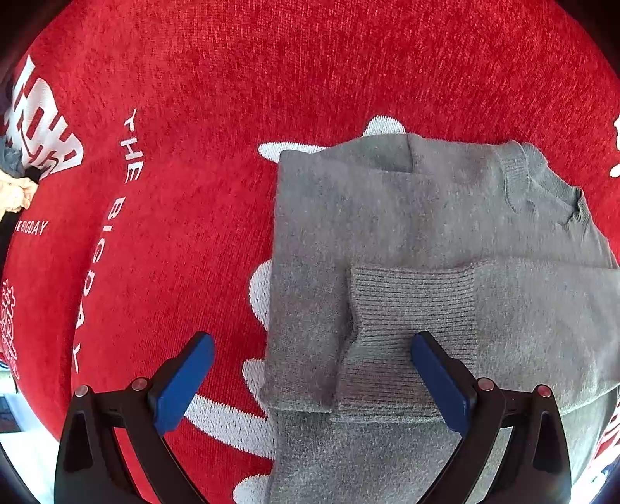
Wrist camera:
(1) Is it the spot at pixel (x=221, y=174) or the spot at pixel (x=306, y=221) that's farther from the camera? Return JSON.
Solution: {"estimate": "spot at pixel (x=221, y=174)"}
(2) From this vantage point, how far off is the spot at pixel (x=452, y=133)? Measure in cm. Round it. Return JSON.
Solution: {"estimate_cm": 16}
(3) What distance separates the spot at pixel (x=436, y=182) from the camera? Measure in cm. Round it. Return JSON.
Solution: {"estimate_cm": 14}
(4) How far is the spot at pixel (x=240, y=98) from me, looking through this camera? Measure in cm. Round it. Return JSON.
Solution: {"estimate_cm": 17}
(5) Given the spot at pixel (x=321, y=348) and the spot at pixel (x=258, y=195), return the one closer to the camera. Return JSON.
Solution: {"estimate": "spot at pixel (x=321, y=348)"}
